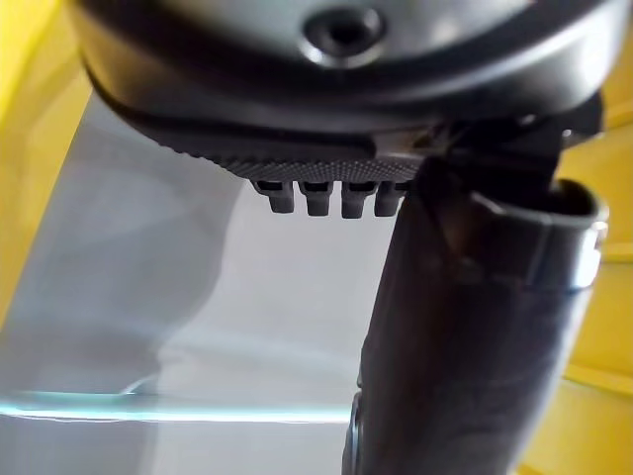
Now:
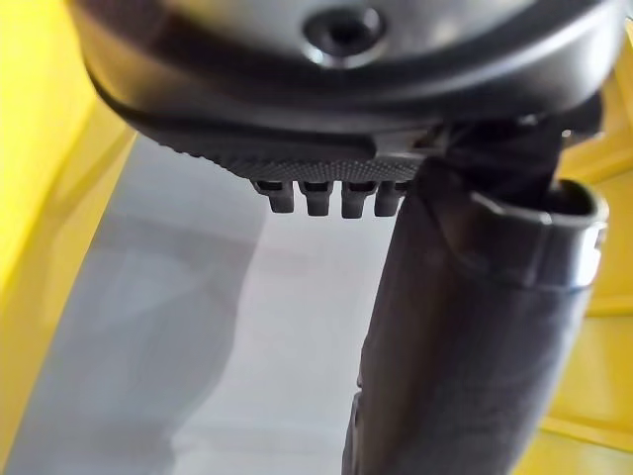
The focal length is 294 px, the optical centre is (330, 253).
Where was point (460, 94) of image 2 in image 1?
on the gripper
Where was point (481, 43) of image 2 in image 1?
on the gripper
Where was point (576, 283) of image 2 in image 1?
on the gripper
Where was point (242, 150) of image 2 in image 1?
on the gripper
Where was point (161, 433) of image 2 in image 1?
[148, 348]
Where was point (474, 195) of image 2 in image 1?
on the gripper
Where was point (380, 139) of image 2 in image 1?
on the gripper
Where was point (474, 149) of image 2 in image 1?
on the gripper
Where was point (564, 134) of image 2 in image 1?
on the gripper
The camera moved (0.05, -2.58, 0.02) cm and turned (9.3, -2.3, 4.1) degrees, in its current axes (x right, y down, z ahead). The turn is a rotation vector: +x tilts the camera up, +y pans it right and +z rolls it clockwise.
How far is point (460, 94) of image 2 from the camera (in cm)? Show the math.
Same point in image 1: it moves with the camera, so can't triangulate
Depth ≈ 4.6 cm
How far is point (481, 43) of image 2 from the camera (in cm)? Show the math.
Same point in image 1: it moves with the camera, so can't triangulate
Depth ≈ 4.2 cm
